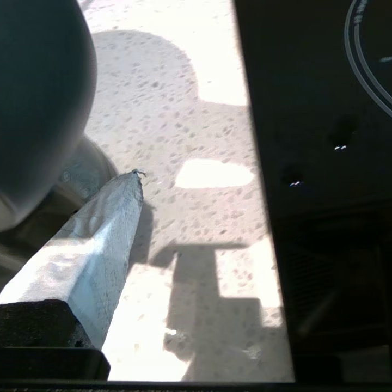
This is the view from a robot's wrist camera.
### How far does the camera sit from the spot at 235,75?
8.4 in

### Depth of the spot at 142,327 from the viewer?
6.2 in

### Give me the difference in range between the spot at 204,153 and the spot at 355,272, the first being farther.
2.0 in

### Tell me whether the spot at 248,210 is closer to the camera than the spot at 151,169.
Yes

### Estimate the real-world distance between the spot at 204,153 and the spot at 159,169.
1.0 in

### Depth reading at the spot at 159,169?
7.7 in

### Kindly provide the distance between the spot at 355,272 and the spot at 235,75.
5.3 in

